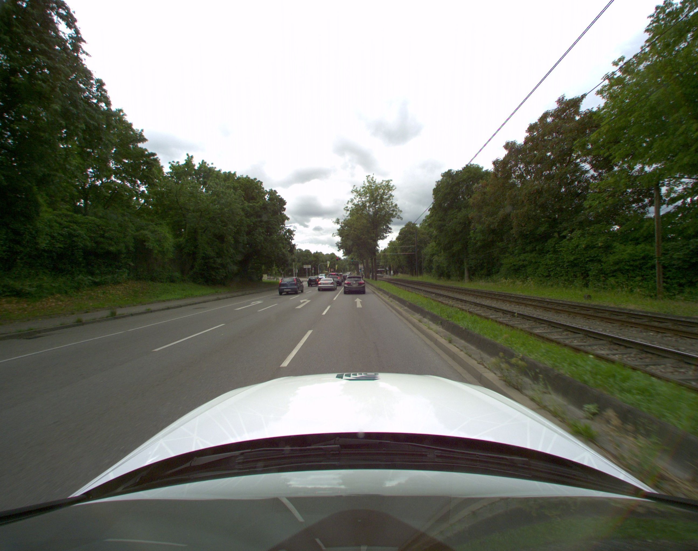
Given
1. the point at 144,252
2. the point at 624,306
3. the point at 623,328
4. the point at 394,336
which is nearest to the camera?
the point at 394,336

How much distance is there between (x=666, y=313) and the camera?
880cm

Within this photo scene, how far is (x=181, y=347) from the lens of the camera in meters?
5.76

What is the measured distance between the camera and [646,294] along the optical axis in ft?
41.2

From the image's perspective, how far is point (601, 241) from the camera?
14654mm

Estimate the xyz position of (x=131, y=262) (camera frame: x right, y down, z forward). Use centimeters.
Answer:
(-1578, -83, 1851)

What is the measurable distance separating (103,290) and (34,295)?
12.4 feet

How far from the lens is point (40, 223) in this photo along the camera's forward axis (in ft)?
40.1

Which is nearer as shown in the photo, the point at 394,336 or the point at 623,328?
the point at 394,336

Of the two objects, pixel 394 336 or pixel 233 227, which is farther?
pixel 233 227

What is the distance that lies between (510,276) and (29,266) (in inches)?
1303

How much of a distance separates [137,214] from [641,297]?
1324 inches

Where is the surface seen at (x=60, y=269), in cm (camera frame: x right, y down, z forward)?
(-1599, -23, 1424)

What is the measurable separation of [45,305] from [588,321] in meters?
22.0

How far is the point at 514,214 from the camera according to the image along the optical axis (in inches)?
780

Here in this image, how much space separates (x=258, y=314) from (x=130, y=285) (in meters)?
13.7

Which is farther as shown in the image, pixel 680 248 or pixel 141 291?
pixel 141 291

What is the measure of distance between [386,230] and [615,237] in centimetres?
2984

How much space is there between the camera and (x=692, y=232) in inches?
416

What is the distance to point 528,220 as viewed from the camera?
864 inches

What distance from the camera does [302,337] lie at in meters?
6.64

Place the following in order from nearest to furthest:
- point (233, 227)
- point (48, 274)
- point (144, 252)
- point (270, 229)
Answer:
point (48, 274) → point (144, 252) → point (233, 227) → point (270, 229)

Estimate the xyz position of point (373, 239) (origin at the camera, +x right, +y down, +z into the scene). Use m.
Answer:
(2.93, -4.97, 38.01)
